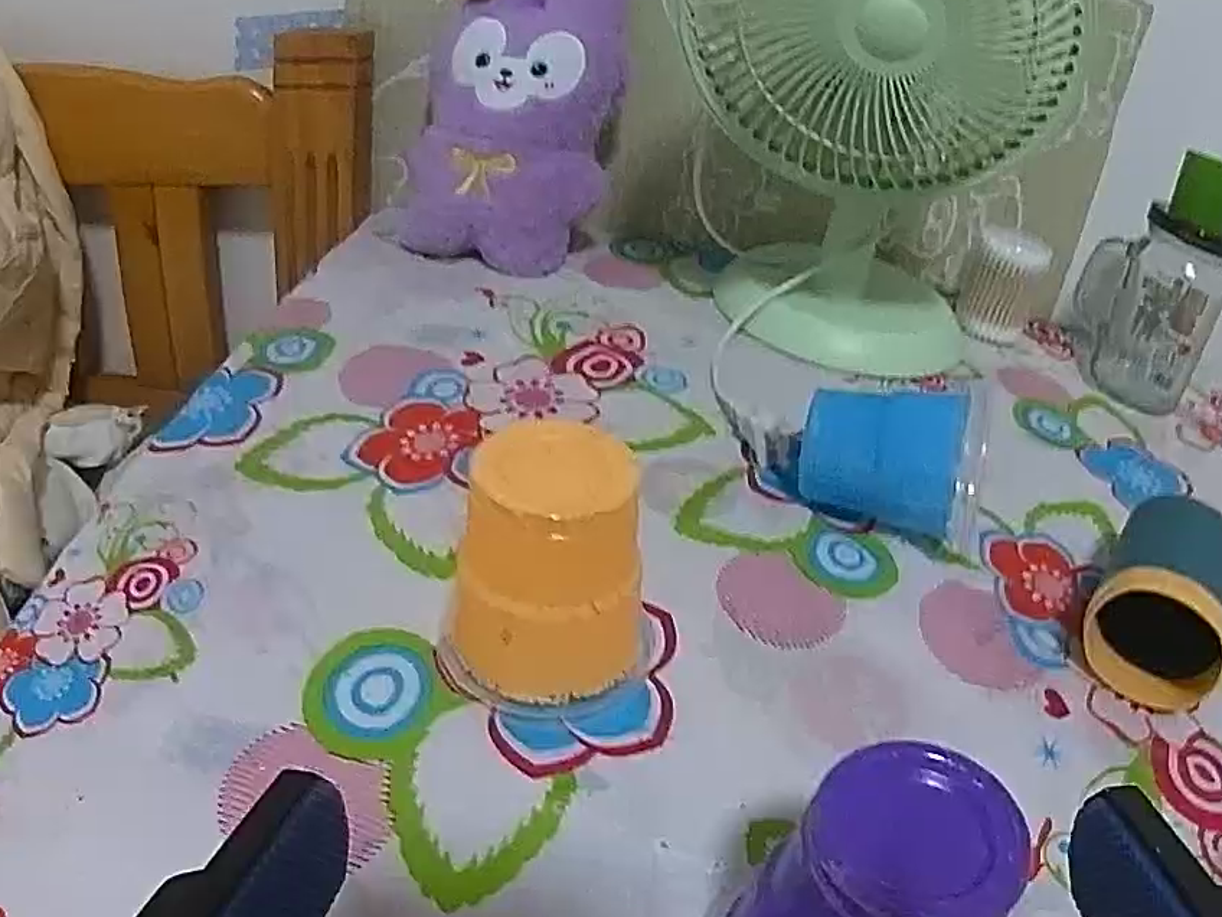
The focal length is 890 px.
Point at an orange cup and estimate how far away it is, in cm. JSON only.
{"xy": [543, 623], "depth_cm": 27.0}
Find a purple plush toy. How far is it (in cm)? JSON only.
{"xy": [528, 69], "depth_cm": 51.2}
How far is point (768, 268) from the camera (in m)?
0.584
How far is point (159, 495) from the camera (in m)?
0.341
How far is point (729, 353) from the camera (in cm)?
52.7
